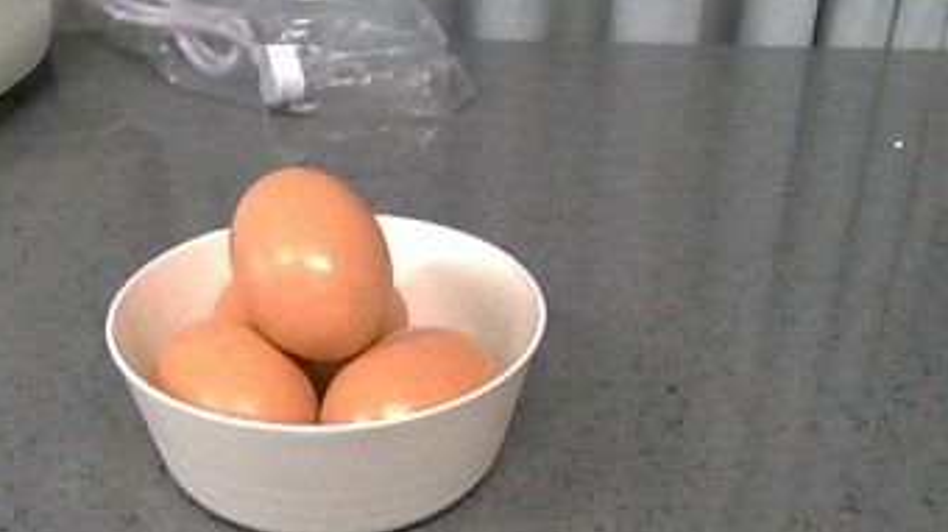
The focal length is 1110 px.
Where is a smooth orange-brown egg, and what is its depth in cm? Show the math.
Pixel: (221, 366)
Endpoints: (163, 348), (313, 391)
Size in pixels = sqrt((313 - 163)^2 + (391 - 348)^2) = 156 px
Physical size: about 4.3 cm
Distance from the camera = focal length * physical size / size in pixels = 1110 * 4.3 / 156 = 30.6 cm
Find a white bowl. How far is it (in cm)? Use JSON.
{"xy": [308, 483], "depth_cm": 27.2}
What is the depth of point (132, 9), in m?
0.68
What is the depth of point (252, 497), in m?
0.28
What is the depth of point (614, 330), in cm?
39.3
